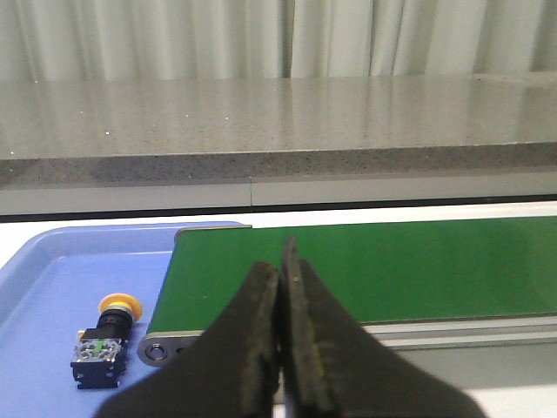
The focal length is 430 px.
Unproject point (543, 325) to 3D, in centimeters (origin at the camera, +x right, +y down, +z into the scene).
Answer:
(20.0, 10.3, 32.5)

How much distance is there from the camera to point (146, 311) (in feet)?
1.422

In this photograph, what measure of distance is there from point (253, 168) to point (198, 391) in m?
0.547

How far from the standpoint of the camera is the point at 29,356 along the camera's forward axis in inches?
14.84

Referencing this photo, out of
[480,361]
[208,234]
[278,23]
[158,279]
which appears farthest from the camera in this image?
[278,23]

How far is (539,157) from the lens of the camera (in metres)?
0.614

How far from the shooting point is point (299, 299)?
92 mm

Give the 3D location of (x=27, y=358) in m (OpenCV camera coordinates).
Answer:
(-0.220, 0.147, 0.375)

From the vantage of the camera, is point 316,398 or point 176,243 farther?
point 176,243

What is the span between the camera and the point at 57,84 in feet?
3.688

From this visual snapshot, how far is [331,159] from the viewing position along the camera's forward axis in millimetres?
605

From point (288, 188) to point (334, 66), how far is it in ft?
2.208

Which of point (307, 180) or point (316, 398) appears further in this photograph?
point (307, 180)

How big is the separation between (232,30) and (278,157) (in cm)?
67.3

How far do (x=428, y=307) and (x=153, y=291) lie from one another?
283mm

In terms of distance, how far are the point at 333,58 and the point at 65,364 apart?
1.015 metres

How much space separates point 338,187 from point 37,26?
930 mm

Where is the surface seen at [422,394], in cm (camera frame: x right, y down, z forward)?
(2.0, 2.9, 6.1)

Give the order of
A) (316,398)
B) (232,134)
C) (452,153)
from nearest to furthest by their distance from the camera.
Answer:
(316,398) < (452,153) < (232,134)

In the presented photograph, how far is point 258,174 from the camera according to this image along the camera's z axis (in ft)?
1.999

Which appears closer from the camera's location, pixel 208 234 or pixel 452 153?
pixel 208 234

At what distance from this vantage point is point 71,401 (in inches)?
13.20

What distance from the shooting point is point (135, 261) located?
0.513 metres
